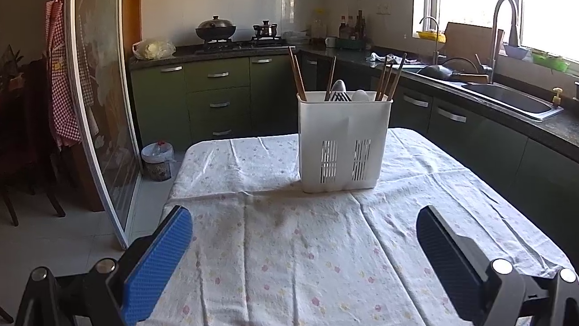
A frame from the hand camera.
The depth of the white flowered cloth at (306, 287) relative to the white plastic utensil holder at (344, 141), from the camera's perspective: closer.
In image terms, the vertical direction the white flowered cloth at (306, 287) must move to reach the white plastic utensil holder at (344, 141) is up.
